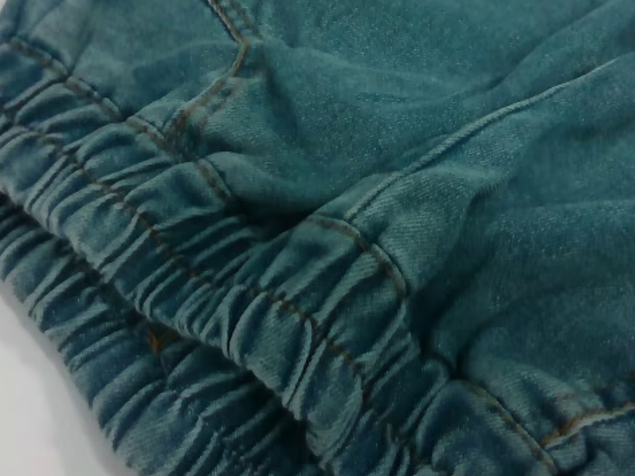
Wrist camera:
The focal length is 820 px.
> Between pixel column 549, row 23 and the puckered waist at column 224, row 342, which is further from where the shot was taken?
Pixel column 549, row 23.
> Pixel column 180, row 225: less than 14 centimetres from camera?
No.
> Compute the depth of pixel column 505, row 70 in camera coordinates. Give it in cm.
30.2 centimetres.
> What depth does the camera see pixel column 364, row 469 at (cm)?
20.0 centimetres.
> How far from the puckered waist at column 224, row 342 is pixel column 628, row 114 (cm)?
17.0 centimetres.
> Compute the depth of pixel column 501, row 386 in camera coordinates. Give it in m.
0.218 metres.
